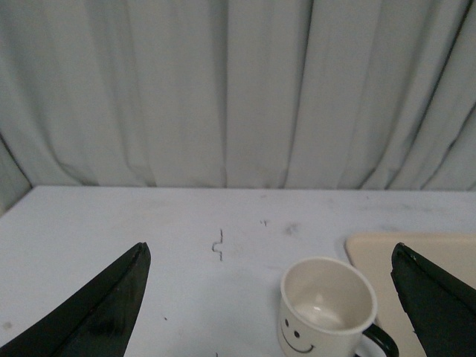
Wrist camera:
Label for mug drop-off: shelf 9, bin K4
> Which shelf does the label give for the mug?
Shelf 9.
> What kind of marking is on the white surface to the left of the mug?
There is a small, dark, squiggly line on it.
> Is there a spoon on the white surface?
No, there is no spoon on the white surface.
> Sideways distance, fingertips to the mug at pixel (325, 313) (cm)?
I'd say 10 centimetres to the right.
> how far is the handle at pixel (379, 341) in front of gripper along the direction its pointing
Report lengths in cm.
About 8 centimetres.
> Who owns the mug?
The photo can't tell.
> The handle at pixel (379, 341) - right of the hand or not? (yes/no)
yes
